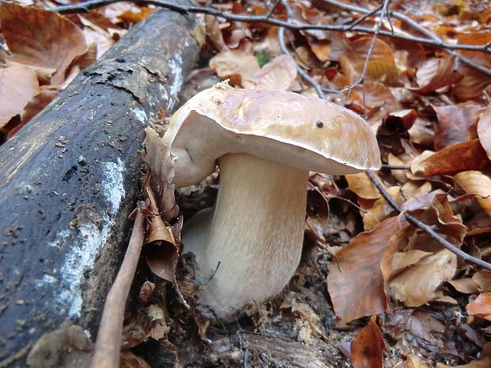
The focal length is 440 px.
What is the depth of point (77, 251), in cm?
18.1
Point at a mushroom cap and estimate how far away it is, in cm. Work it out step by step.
Location: (268, 132)
Endpoints: (168, 127), (375, 138)
Size in pixels = sqrt((375 - 168)^2 + (138 - 127)^2) = 207 px
Physical size ≈ 9.5 cm
Distance = focal length * physical size / size in pixels = 440 * 9.5 / 207 = 20.2 cm
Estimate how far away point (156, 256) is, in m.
0.216
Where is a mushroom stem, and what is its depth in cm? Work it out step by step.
Location: (251, 233)
Endpoints: (226, 316), (273, 161)
Size in pixels = sqrt((273 - 226)^2 + (316 - 161)^2) = 162 px
Physical size ≈ 8.9 cm
Distance = focal length * physical size / size in pixels = 440 * 8.9 / 162 = 24.2 cm
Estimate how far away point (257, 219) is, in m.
0.241
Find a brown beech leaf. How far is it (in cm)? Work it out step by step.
Location: (360, 274)
Endpoints: (344, 322), (387, 218)
Size in pixels = sqrt((387 - 344)^2 + (322 - 218)^2) = 113 px
Physical size ≈ 6.8 cm
Distance = focal length * physical size / size in pixels = 440 * 6.8 / 113 = 26.5 cm
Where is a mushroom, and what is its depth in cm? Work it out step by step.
Location: (258, 182)
Endpoints: (211, 309), (291, 93)
Size in pixels = sqrt((291 - 211)^2 + (309 - 93)^2) = 230 px
Physical size ≈ 12.3 cm
Distance = focal length * physical size / size in pixels = 440 * 12.3 / 230 = 23.5 cm
